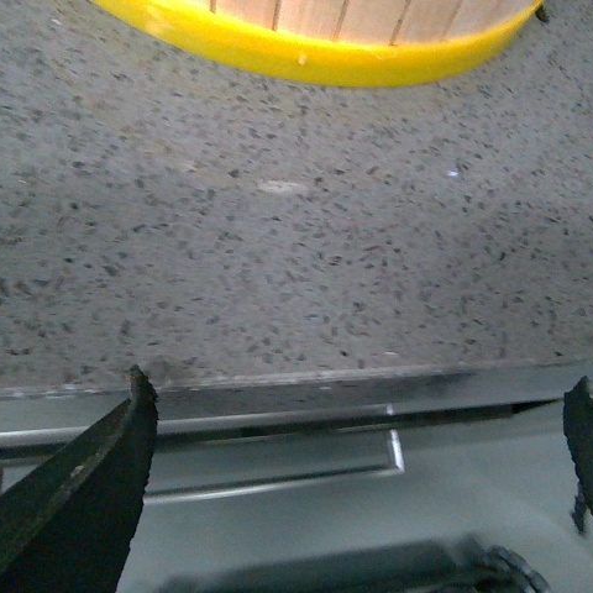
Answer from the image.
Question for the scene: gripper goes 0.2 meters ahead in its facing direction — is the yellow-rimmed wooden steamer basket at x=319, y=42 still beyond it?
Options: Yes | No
No
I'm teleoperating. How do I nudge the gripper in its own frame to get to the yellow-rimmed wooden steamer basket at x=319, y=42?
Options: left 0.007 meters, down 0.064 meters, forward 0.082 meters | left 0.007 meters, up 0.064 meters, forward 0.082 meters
left 0.007 meters, up 0.064 meters, forward 0.082 meters
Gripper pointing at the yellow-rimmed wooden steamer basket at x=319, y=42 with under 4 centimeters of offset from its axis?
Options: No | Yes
No
